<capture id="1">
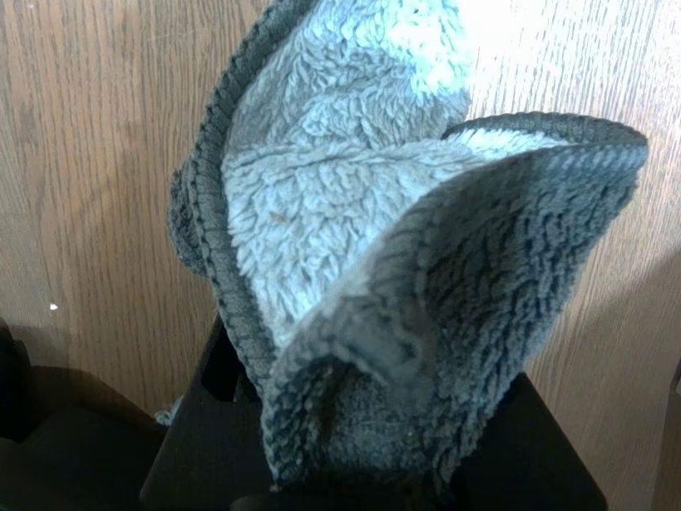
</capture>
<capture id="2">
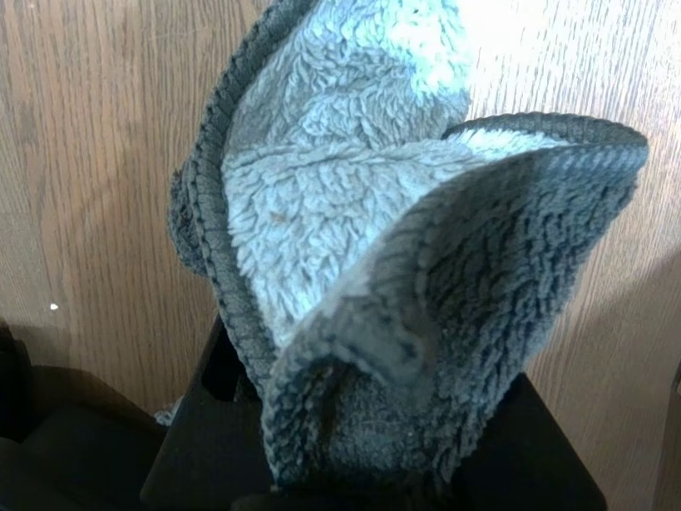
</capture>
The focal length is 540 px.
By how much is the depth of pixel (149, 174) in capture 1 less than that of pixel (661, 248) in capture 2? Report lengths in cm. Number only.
10.1
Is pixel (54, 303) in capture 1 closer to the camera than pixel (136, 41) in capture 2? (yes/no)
no
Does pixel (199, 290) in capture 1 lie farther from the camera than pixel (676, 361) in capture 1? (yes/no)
no
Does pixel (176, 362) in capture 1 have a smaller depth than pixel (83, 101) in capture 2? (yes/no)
no
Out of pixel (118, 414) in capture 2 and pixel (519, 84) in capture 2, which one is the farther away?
pixel (118, 414) in capture 2
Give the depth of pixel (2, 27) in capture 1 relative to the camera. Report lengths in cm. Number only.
41.8
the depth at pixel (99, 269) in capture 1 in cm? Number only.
50.7
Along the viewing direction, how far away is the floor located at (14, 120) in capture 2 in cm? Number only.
44.8
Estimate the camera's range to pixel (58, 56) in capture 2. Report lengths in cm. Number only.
42.9
